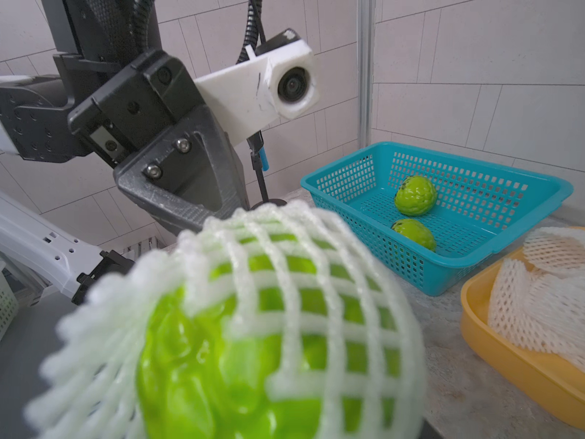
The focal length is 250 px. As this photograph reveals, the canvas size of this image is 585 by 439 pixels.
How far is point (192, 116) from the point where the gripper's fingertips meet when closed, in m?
0.124

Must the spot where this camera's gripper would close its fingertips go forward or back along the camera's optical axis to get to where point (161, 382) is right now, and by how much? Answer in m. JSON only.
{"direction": "back", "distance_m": 0.037}

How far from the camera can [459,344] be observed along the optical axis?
1.132 feet

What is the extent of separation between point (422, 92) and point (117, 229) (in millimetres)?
870

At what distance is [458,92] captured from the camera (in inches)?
23.58

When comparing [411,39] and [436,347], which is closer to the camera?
[436,347]

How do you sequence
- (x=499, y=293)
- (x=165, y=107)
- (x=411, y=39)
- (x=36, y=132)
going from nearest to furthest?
(x=165, y=107) → (x=36, y=132) → (x=499, y=293) → (x=411, y=39)

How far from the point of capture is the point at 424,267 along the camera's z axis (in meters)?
0.365

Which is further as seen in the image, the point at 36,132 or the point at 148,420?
the point at 36,132

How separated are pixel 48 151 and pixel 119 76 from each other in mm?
114

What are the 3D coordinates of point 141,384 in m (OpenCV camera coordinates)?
(-0.038, 0.039, 0.057)

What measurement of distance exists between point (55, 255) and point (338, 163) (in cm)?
55.1

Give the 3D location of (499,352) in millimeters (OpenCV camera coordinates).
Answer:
(225, 137, 290)

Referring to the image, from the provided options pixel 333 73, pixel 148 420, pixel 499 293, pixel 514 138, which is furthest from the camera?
pixel 333 73

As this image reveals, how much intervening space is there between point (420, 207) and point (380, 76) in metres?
0.421

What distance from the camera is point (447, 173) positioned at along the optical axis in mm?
536

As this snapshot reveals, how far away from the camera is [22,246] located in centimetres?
28.8

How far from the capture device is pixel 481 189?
19.44 inches

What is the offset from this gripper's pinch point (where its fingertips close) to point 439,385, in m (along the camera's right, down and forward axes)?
(0.186, 0.132, 0.218)

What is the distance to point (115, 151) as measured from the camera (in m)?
0.129

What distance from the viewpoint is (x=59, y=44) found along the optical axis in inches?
5.42

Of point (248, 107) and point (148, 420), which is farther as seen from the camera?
point (248, 107)

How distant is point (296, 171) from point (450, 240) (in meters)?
0.469

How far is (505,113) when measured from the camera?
0.542 metres

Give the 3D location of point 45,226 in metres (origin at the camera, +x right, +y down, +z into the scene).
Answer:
(-0.360, 0.008, 0.320)

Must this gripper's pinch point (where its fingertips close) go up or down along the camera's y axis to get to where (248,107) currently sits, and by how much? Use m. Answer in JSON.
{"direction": "up", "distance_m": 0.129}

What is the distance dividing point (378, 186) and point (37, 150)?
2.125ft
